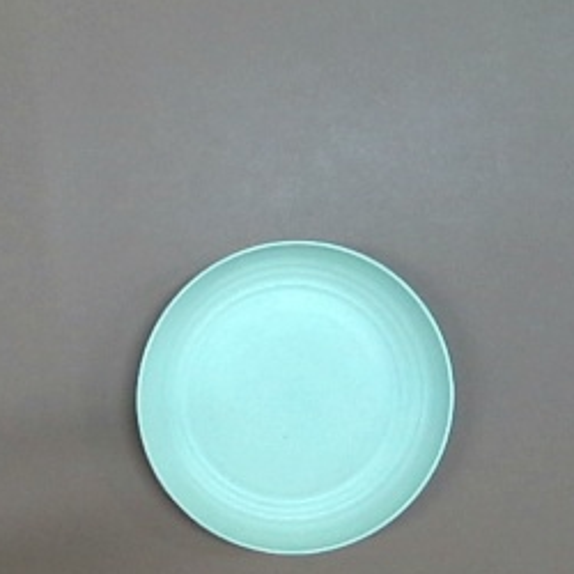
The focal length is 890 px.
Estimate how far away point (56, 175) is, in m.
0.63
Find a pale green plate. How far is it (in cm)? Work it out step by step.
Location: (297, 370)
Edges: (138, 397), (453, 397)
Apparent span = 453 - 138 = 315 px
True span ≈ 22.2 cm
Depth = focal length × true span / apparent span = 890 × 22.2 / 315 = 62.7 cm
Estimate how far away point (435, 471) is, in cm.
65.1
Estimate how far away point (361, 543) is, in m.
0.66
